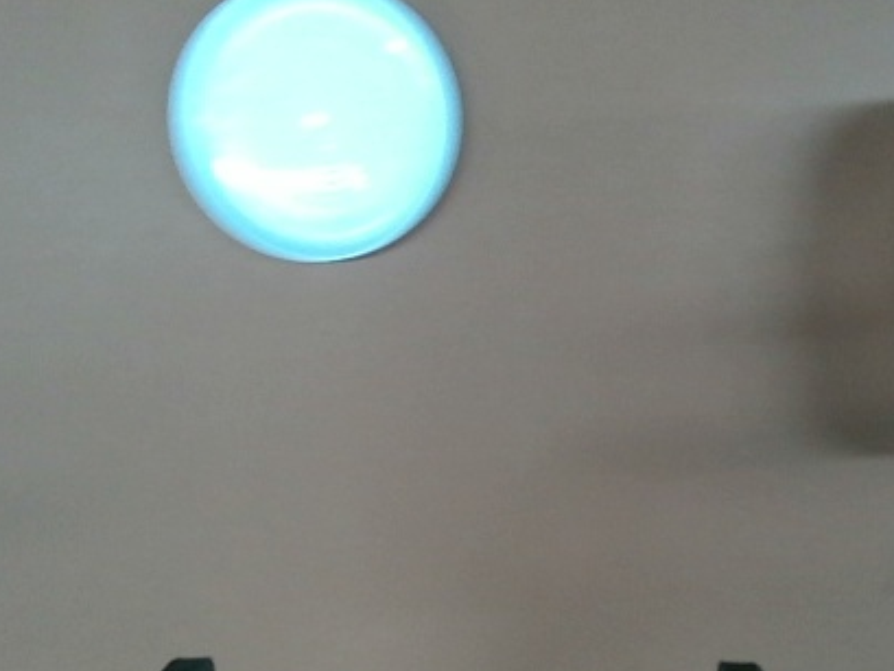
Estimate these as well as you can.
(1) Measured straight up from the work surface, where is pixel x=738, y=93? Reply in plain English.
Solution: Relative to the work surface, the height of pixel x=738, y=93 is 0.0 cm.
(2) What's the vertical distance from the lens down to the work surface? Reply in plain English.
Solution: The lens's height over the work surface is 61.0 cm.
